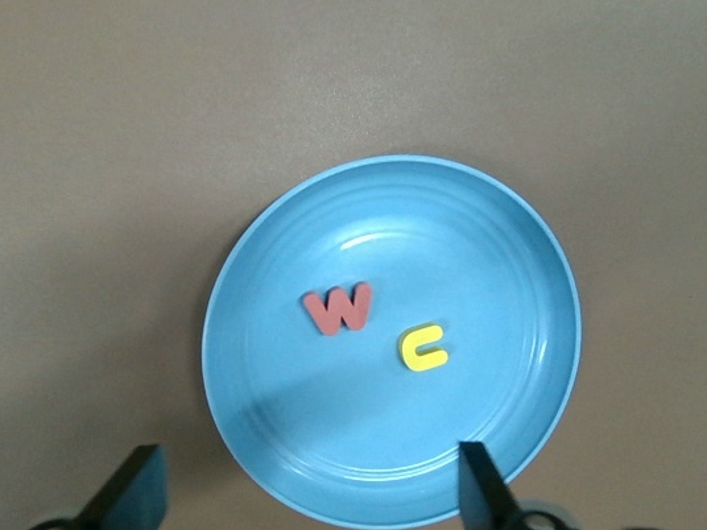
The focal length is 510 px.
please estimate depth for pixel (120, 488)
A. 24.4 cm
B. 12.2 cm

B

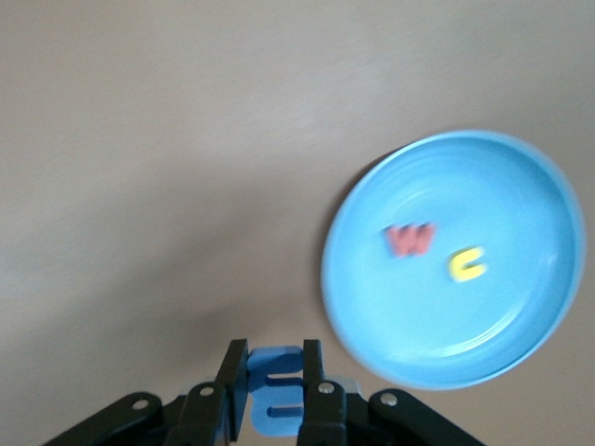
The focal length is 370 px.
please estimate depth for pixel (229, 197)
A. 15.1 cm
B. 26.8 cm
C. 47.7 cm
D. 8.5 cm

B

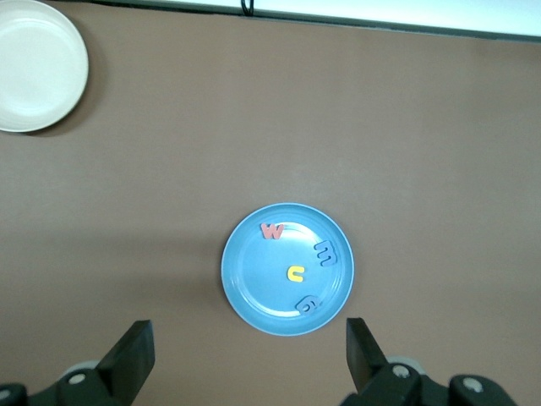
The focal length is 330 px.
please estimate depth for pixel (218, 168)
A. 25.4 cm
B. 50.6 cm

B

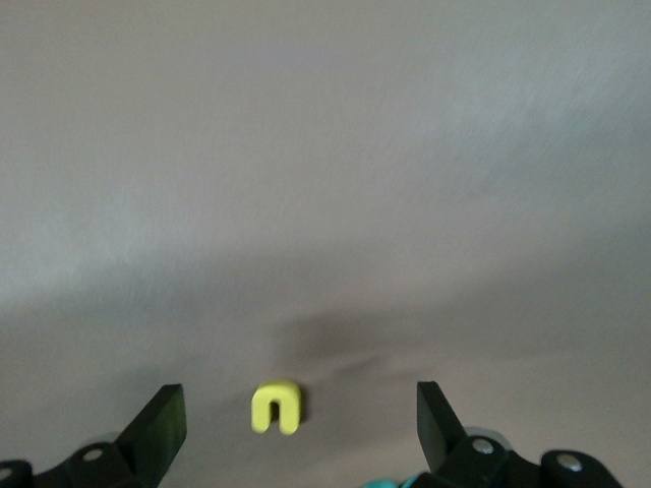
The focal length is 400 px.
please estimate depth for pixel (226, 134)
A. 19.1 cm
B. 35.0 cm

A

